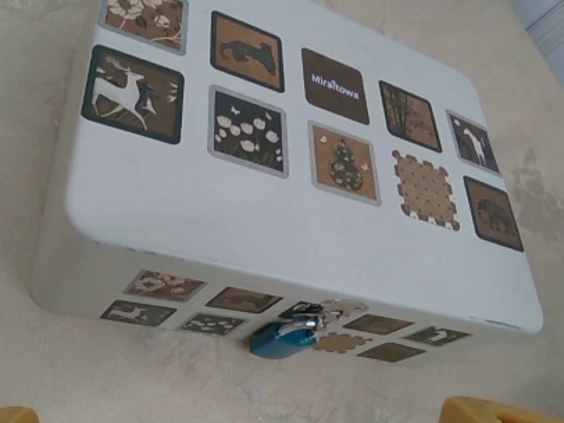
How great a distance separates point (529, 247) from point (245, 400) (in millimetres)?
315

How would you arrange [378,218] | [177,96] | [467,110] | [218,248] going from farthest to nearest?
[467,110] → [378,218] → [177,96] → [218,248]

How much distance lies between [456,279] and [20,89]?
0.803ft

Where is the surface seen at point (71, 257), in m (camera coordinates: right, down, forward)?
(-0.075, 0.016, 0.187)

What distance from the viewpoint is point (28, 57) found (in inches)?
11.54

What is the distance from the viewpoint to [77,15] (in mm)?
328

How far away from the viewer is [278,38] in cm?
27.8

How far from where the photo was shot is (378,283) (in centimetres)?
23.6

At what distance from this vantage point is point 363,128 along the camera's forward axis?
28.0 centimetres

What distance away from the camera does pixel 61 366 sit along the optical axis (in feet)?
0.744

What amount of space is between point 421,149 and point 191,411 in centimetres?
18.0

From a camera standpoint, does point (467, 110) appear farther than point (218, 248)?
Yes

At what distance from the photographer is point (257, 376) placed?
10.92 inches

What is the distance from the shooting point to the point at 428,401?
33.3cm

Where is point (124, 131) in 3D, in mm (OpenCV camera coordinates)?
(-59, -30, 199)

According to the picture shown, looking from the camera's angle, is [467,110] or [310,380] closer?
[310,380]

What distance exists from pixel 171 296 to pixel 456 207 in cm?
15.7
